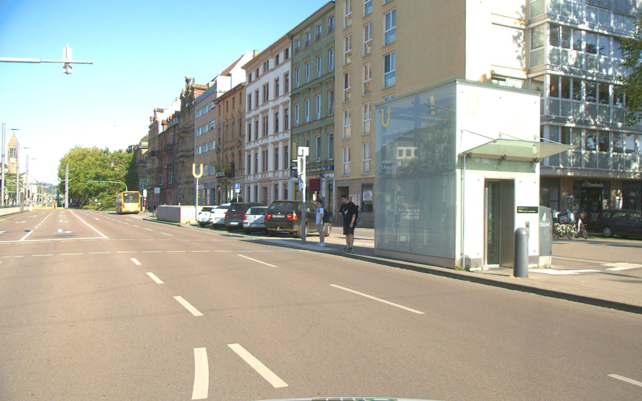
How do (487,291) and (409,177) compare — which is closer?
(487,291)

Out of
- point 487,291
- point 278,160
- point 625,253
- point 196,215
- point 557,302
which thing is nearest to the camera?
point 557,302

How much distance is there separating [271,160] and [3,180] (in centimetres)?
2651

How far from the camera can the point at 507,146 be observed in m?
12.4

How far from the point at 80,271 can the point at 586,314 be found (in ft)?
32.1

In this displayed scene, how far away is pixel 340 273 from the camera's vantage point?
11.9 meters

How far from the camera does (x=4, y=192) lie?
53.7m

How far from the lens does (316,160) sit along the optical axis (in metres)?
46.7

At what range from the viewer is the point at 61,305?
7.97 m

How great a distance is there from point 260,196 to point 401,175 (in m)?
45.0

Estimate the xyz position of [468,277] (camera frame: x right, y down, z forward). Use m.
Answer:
(3.03, 1.63, 11.51)

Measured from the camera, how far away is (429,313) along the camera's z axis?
7721mm

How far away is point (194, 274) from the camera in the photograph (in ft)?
36.8

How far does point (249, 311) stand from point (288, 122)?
45.3 m

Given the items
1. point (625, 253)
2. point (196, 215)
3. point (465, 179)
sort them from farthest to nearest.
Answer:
point (196, 215)
point (625, 253)
point (465, 179)

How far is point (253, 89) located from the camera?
61.6 metres

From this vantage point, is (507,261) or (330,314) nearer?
(330,314)

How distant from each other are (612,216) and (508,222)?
1872 centimetres

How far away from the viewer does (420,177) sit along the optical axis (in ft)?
45.0

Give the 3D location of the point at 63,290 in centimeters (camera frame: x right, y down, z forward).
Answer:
(-443, 151, 909)

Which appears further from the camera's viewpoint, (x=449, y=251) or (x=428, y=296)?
(x=449, y=251)

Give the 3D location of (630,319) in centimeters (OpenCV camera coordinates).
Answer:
(424, 163, 751)

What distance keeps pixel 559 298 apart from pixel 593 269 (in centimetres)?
493
